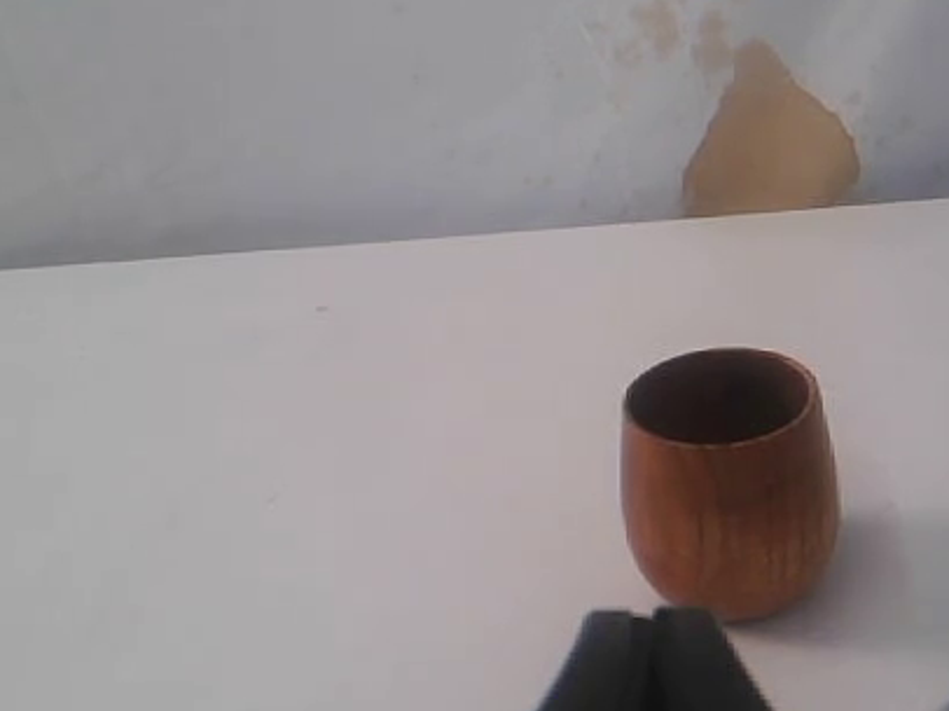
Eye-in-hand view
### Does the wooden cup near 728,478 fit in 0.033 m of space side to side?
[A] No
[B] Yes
[A]

